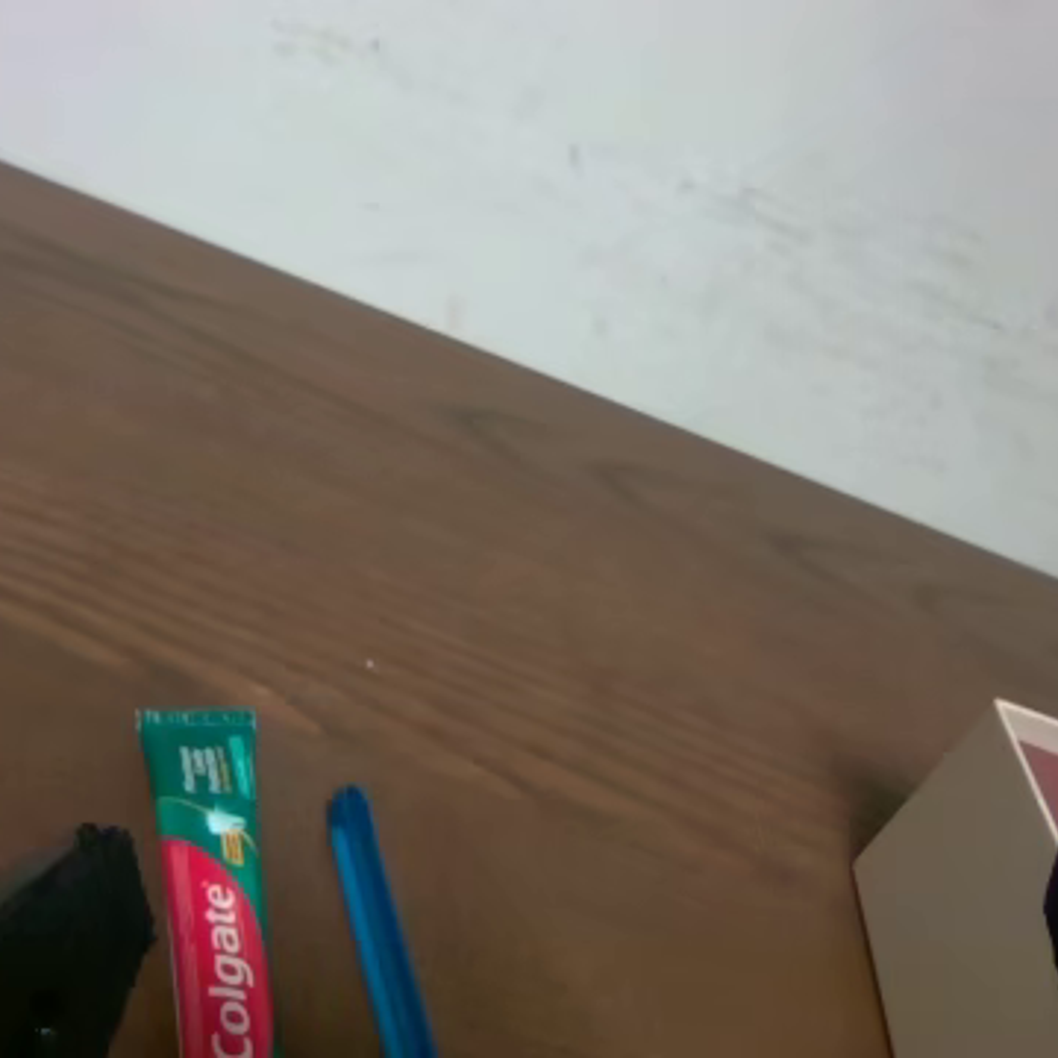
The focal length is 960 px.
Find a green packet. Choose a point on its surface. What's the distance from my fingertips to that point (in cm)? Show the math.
Where the fingertips would meet: pixel (565, 870), depth ≈ 9.5 cm
Green packet: pixel (198, 739), depth ≈ 28.5 cm
Forward = object depth - fingertip depth = 28.5 - 9.5 = 19.0 cm
Right of the fingertips ≈ -11.2 cm
Down from the fingertips ≈ 2.8 cm
Straight-line distance = √(forward² + right² + down²) = √(19.0² + (-11.2)² + 2.8²) = 22.2 cm
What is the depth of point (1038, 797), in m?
0.278
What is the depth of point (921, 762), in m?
0.435
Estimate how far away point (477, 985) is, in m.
0.267
